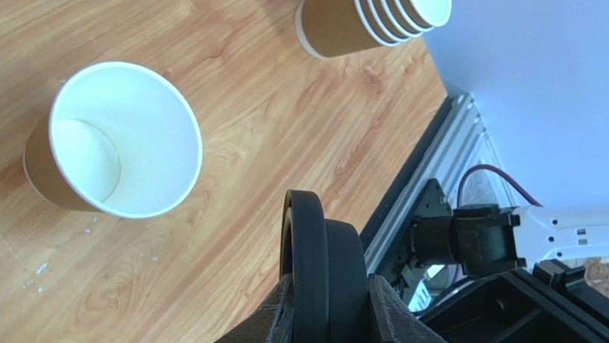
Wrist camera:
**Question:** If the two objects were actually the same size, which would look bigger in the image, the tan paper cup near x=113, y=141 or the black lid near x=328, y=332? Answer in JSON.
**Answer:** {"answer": "the black lid"}

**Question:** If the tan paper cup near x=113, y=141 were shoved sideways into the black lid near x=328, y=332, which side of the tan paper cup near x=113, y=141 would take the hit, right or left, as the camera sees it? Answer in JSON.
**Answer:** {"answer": "right"}

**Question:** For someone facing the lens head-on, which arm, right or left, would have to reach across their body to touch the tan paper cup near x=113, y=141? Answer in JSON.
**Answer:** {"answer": "left"}

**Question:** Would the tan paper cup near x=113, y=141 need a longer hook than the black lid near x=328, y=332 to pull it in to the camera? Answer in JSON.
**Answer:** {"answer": "yes"}

